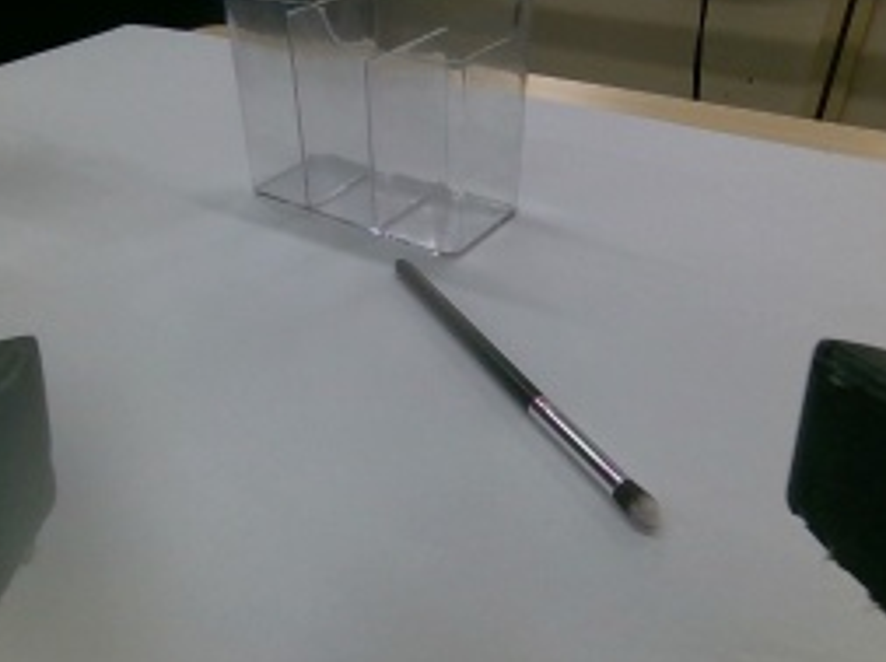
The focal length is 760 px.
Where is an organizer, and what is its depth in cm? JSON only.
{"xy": [379, 57], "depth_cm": 29.8}
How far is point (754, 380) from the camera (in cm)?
25.0
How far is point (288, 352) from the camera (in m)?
0.281
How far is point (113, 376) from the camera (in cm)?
27.6
